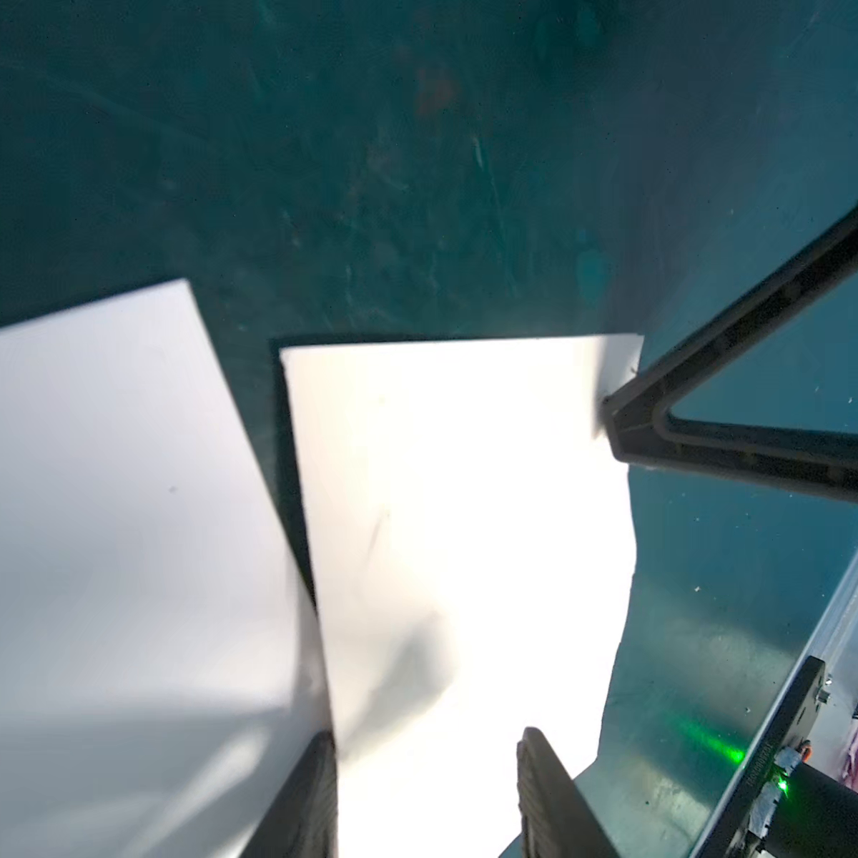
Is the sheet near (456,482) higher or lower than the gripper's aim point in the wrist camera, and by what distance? 38 mm up.
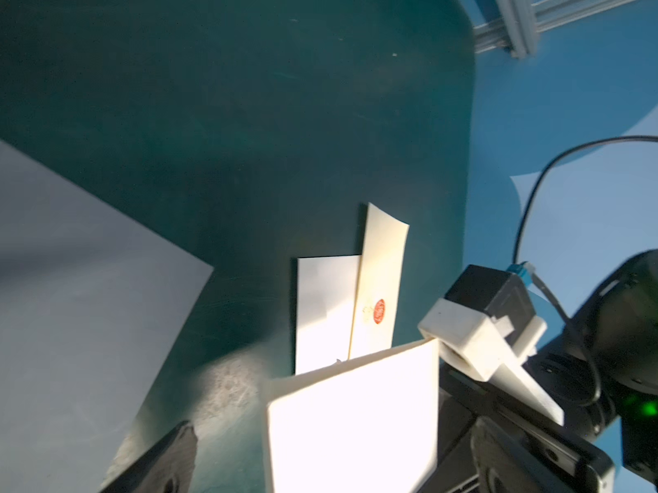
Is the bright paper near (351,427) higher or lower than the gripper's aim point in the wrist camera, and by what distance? 21 mm down.
